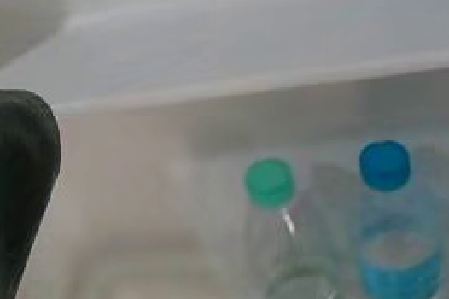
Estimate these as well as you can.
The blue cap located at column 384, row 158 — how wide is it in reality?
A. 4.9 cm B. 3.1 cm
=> B.
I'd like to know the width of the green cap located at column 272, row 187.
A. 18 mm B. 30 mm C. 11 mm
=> B.
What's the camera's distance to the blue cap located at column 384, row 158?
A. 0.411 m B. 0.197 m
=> A.
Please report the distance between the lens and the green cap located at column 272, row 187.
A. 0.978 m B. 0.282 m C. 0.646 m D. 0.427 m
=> D.
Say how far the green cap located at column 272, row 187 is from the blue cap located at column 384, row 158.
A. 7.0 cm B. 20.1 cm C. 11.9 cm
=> A.
